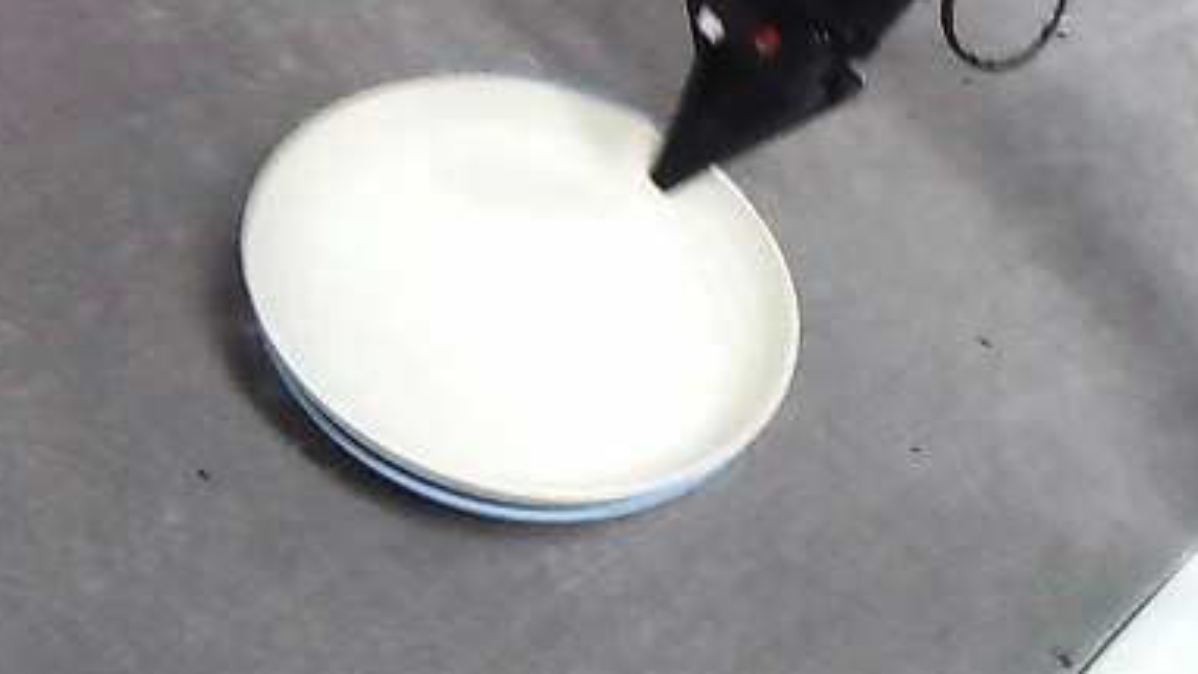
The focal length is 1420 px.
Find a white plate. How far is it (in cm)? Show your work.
Location: (528, 324)
Edge pixels: (243, 223), (794, 360)
Span in pixels = sqrt((794 - 243)**2 + (360 - 223)**2) = 568 px
True span ~ 21.5 cm
Depth = focal length * true span / span in pixels = 1420 * 21.5 / 568 = 53.8 cm
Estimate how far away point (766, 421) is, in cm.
54.4
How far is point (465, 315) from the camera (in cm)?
54.9
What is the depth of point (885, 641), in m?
0.54
